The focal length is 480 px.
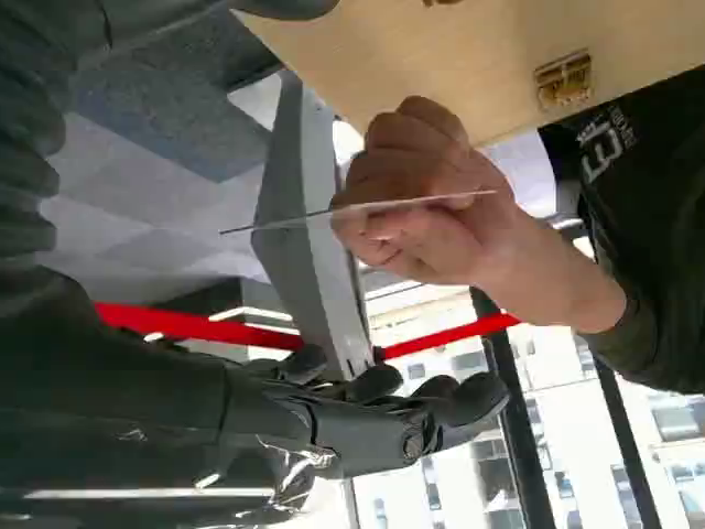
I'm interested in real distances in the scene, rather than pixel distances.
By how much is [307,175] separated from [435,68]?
97.6cm

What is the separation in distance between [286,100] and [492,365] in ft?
7.81

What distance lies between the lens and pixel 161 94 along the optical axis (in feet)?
5.06

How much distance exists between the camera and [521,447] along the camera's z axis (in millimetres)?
2918

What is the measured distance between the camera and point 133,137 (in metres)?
1.72

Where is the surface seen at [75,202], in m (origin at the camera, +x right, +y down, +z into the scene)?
(-1.175, -0.265, 2.078)

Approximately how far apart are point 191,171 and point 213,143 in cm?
21.7

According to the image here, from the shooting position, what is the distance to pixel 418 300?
377.8cm

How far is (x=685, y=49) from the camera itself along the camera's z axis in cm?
46.9

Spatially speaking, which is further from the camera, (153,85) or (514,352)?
(514,352)

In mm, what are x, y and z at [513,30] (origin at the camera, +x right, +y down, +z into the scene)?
(141, -205, 409)

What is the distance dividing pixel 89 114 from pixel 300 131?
0.71 meters

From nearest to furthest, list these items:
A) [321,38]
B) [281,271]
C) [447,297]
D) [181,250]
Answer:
1. [321,38]
2. [281,271]
3. [181,250]
4. [447,297]

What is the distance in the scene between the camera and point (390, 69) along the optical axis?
436mm

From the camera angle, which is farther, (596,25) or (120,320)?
(120,320)

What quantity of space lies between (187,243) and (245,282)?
777mm

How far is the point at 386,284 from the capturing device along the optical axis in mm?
3792

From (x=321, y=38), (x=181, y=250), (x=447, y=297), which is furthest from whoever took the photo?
(x=447, y=297)

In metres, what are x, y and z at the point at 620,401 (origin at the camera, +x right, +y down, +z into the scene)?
(1.606, 0.822, 2.749)

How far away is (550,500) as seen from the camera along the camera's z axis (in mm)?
2807

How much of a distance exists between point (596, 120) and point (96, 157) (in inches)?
66.71

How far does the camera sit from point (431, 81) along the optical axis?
45.9cm

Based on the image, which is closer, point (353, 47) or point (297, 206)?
point (353, 47)
